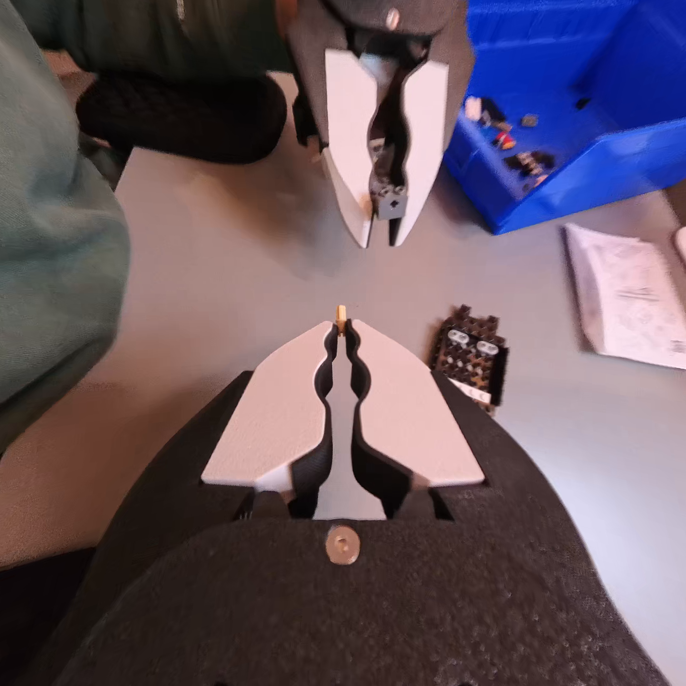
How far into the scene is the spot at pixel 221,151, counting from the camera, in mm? 259
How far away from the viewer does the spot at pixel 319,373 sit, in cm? 9.6
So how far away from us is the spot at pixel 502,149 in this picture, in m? 0.318
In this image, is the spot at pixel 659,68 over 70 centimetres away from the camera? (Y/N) N
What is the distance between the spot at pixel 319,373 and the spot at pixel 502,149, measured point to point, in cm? 36.6
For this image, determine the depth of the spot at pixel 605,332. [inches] 9.1
